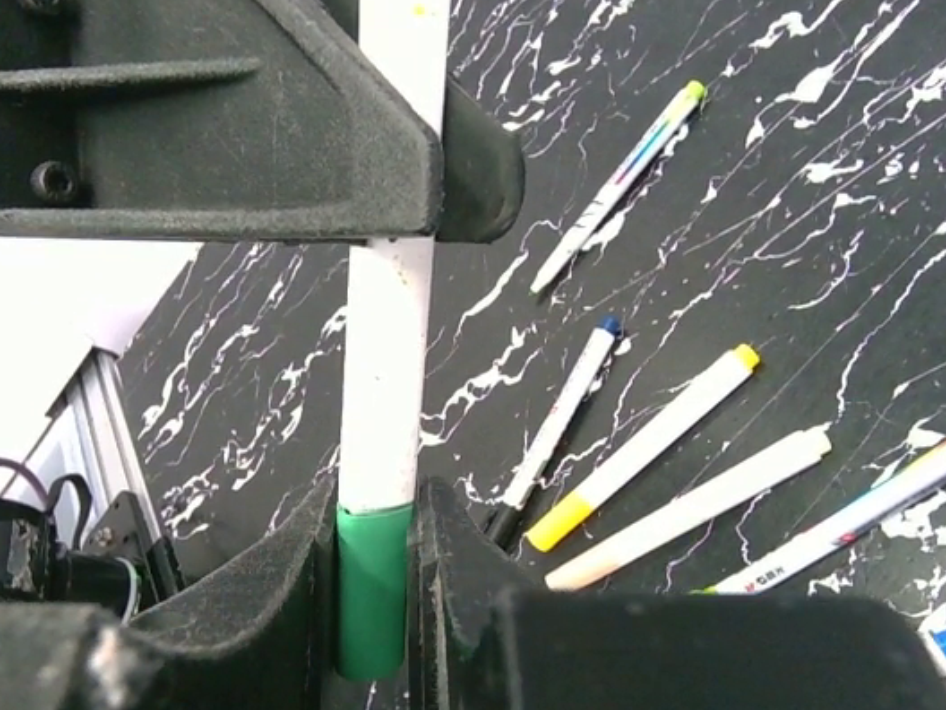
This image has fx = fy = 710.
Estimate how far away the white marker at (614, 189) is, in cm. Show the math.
Physical span ≈ 13.0 cm
Endpoints: (532, 291), (701, 82)
Span in the image = √((701 − 532)² + (291 − 82)²) = 269 px
Depth = focal length × physical span ÷ span in the image = 710 × 13.0 ÷ 269 = 34.3 cm
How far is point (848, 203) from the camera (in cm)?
28.5
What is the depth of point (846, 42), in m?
0.31
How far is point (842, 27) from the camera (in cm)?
31.5
